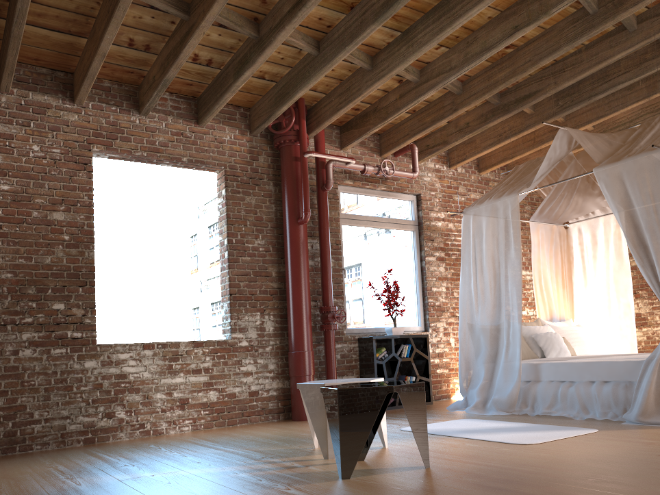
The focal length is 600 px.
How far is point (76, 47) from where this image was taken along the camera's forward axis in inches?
214

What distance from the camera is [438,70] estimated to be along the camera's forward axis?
19.5ft

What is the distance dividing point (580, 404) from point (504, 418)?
67 cm

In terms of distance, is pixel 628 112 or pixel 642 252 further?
pixel 628 112

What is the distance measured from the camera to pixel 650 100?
23.4 feet

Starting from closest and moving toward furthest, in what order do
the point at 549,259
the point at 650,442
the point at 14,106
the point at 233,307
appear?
1. the point at 650,442
2. the point at 14,106
3. the point at 233,307
4. the point at 549,259

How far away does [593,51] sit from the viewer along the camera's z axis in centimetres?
585

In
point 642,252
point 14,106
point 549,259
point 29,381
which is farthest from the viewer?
point 549,259

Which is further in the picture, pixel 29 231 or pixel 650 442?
pixel 29 231

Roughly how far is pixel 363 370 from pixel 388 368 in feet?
1.06

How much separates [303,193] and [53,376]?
2937 millimetres

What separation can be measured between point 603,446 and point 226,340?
377cm

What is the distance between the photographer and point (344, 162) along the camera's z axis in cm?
686

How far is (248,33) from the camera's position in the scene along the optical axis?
5193 millimetres

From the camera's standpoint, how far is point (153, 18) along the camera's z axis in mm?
5106

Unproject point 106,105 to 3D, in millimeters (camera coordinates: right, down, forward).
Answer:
(-2108, -1323, 5958)

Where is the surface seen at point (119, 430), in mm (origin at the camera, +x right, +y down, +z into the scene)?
(-1906, 1667, 5448)

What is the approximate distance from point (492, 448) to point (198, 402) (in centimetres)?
314

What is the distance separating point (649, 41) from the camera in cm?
542

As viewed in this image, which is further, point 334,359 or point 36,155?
point 334,359

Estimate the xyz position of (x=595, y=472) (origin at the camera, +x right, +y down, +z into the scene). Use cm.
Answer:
(135, 113, 290)

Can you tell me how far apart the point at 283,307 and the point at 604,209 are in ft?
12.6

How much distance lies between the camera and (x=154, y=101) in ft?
19.2
